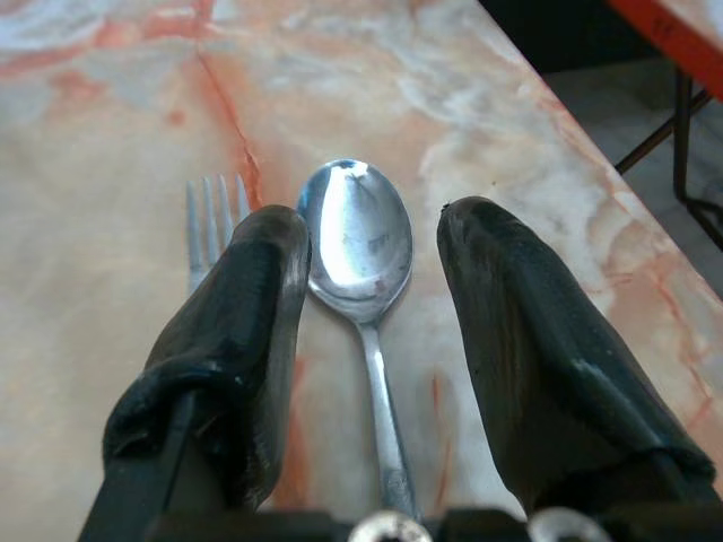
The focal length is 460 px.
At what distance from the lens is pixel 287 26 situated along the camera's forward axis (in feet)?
0.792

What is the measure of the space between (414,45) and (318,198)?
138 mm

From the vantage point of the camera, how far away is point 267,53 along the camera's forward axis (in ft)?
0.740

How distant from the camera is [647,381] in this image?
0.060m

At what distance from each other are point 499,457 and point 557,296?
3.0cm

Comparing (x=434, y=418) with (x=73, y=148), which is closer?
(x=434, y=418)

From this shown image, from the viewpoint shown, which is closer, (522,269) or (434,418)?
(522,269)

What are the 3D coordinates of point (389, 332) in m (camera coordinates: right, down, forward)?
(0.008, 0.020, 0.137)

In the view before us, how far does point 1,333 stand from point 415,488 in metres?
0.127

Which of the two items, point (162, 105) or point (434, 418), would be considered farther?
point (162, 105)

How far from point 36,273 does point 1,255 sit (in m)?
0.016

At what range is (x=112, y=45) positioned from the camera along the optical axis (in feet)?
0.746

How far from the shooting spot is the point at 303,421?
4.80 inches

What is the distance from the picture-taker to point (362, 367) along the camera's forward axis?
0.427ft

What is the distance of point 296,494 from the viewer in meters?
0.112

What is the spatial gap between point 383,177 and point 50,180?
0.127 meters

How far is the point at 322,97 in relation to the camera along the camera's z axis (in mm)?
207

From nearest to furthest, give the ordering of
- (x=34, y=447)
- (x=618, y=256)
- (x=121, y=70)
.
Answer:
(x=34, y=447) → (x=618, y=256) → (x=121, y=70)

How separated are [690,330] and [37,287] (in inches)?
8.16

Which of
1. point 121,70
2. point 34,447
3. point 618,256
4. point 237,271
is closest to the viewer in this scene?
point 237,271

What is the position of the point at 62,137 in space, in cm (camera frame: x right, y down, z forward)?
(-12.3, -5.3, 18.7)

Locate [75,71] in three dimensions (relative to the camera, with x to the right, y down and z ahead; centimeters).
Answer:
(-13.5, -9.1, 21.4)

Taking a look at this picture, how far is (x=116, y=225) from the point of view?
0.160 m
